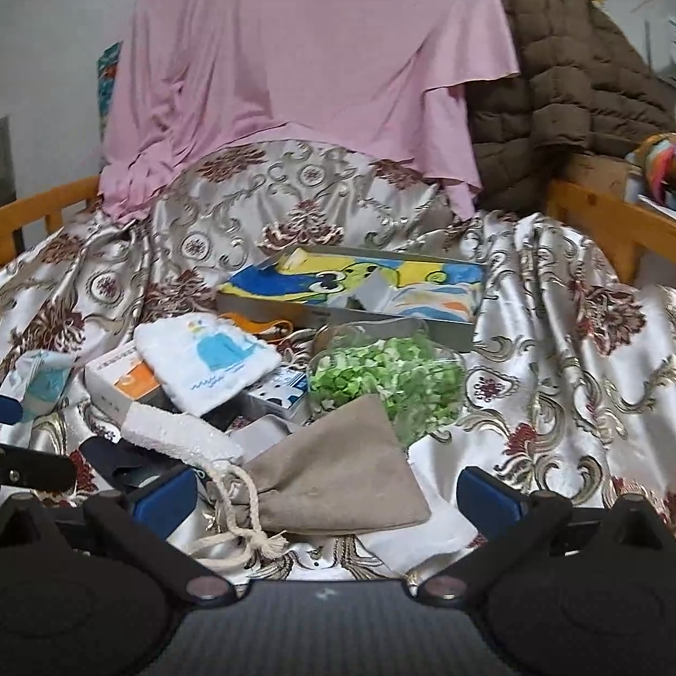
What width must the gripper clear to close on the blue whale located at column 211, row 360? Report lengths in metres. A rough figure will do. 0.05 metres.
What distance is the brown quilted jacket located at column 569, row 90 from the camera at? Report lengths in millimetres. 532 millimetres.
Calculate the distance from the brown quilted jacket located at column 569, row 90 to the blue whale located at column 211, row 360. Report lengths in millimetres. 794 millimetres.
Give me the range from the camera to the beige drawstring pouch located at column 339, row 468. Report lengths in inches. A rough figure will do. 11 inches.
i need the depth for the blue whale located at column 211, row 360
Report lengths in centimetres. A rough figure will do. 36 centimetres.
